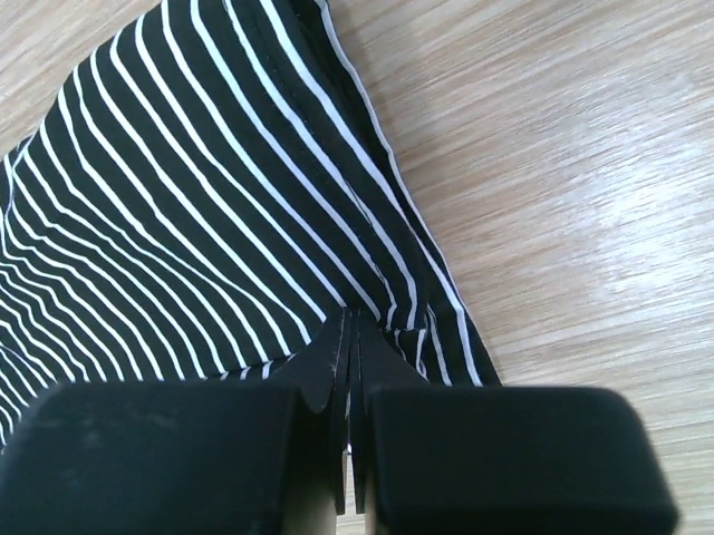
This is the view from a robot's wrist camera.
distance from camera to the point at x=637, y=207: 4.9 inches
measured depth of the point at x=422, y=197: 5.5 inches
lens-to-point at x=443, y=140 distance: 5.3 inches
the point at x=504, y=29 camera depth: 4.8 inches
